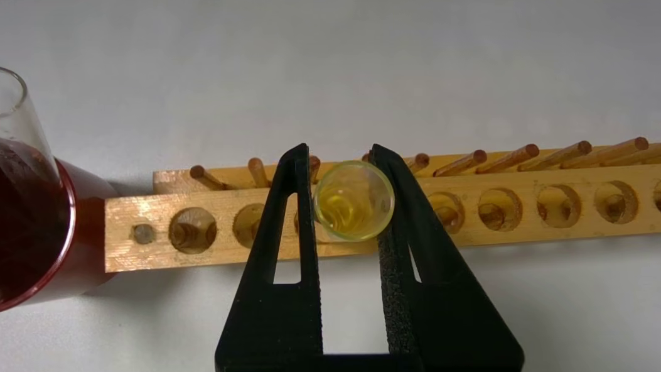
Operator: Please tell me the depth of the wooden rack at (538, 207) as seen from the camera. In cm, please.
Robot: 21.2 cm
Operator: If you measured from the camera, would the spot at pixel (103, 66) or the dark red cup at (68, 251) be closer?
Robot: the dark red cup at (68, 251)
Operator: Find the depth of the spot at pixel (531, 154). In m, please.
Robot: 0.222 m
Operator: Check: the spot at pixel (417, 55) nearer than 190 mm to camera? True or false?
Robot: false
